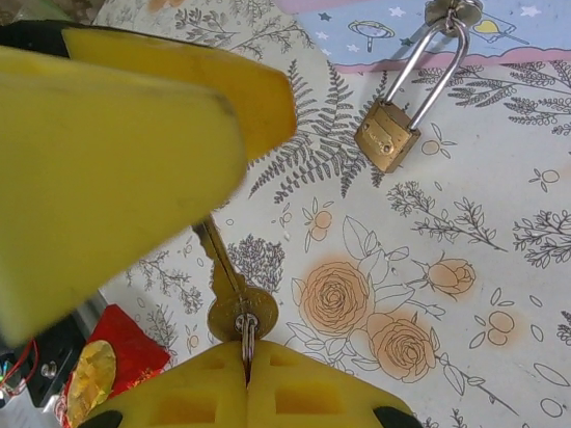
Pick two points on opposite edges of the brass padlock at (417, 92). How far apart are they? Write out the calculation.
Actual size ≈ 2.2 cm
Edge pixels: (396, 77), (432, 103)
Size in the image = √((432 - 396)² + (103 - 77)²) = 44 px
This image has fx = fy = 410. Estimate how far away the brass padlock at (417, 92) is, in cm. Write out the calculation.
Distance from the camera = focal length × actual size / size in the image = 410 × 2.2 / 44 = 20.5 cm
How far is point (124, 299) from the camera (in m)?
0.319
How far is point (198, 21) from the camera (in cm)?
37.9
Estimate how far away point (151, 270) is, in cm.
30.9
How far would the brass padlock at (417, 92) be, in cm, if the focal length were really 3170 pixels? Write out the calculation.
Distance from the camera = focal length × actual size / size in the image = 3170 × 2.2 / 44 = 158.5 cm
